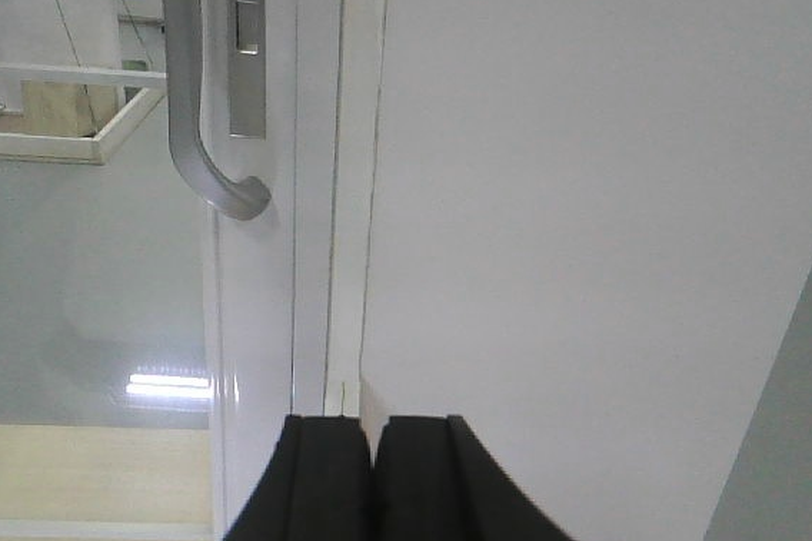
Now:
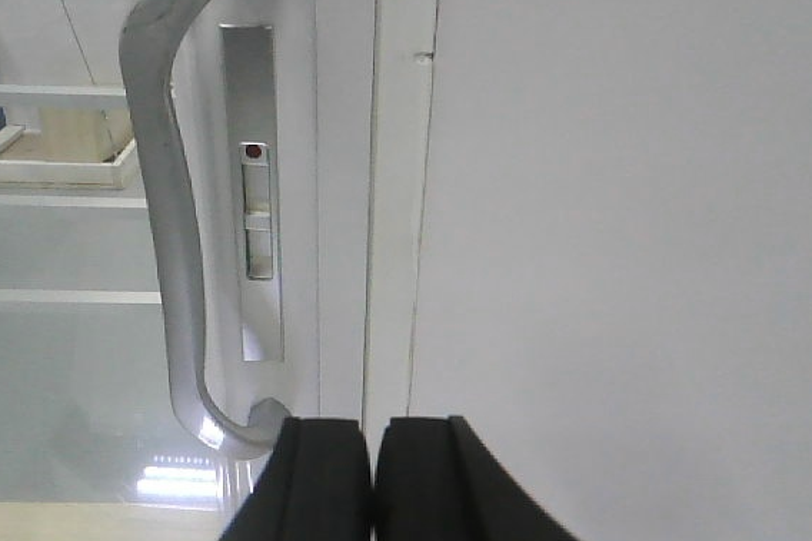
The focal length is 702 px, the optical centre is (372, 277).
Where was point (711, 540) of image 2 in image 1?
[634, 332]
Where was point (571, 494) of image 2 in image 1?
[513, 281]
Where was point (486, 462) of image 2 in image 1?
on the gripper
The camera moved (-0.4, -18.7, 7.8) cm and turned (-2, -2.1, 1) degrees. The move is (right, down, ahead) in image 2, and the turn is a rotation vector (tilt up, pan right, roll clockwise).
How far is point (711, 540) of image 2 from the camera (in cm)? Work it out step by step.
In image 1: (634, 332)
Lens distortion: small
Without the rotation = (634, 332) rotated by (2, 2.1, -1) degrees = (664, 303)
Shift in y = 303 − 540 = -237 px
Pixels from centre = 303 − 277 = 26 px
Depth = (focal length × move down − pixels from centre × move ahead) ÷ shift = (702 × (-18.7) − 26 × 7.8) ÷ (-237) = (-13127.4 − 202.8) ÷ (-237) = -13330.2 ÷ (-237) = 56.2 cm
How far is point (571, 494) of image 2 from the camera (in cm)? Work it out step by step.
In image 1: (513, 281)
Lens distortion: small
Without the rotation = (513, 281) rotated by (2, 2.1, -1) degrees = (540, 254)
Shift in y = 254 − 494 = -240 px
Pixels from centre = 254 − 277 = -23 px
Depth = (focal length × move down − pixels from centre × move ahead) ÷ shift = (702 × (-18.7) − (-23) × 7.8) ÷ (-240) = (-13127.4 − (-179.4)) ÷ (-240) = -12948 ÷ (-240) = 54.0 cm
